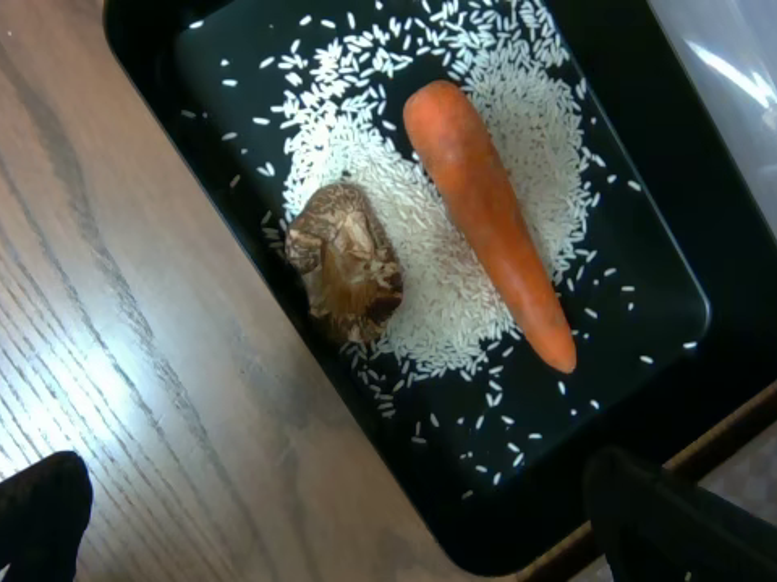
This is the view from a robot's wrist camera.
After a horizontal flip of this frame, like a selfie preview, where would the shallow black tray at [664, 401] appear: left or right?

Left.

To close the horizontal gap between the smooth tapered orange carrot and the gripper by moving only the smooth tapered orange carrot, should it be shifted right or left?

Left.

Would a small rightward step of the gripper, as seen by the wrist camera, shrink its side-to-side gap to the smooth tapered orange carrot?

Yes.

